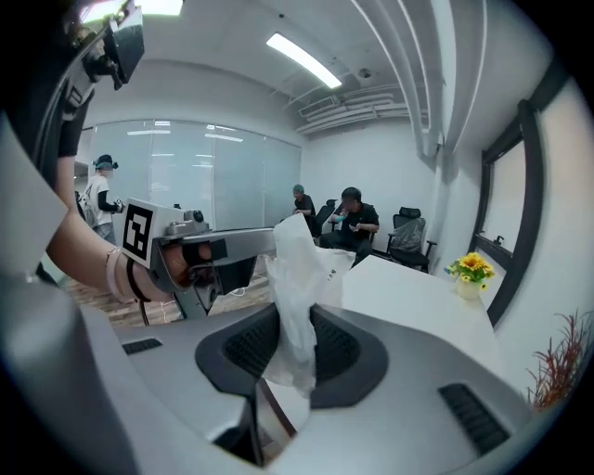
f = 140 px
Q: In this picture, how far from the camera is the point at (211, 190)?
a) 2.7 feet
b) 1.6 feet
c) 4.5 feet
d) 7.6 feet
A: d)
Q: How far is the point at (257, 174) located from the point at (215, 147)?
a) 7.1 feet
b) 15.2 feet
c) 3.3 feet
d) 32.3 feet
A: c)
Q: Is the point at (409, 221) in excess of 8.9 feet from the lens?
a) Yes
b) No
A: b)
Q: Camera-to-point at (257, 174) range?
a) 15.0 feet
b) 9.4 feet
A: b)
Q: For this image, determine the depth of the point at (224, 192).
a) 17.8 feet
b) 8.2 feet
A: b)
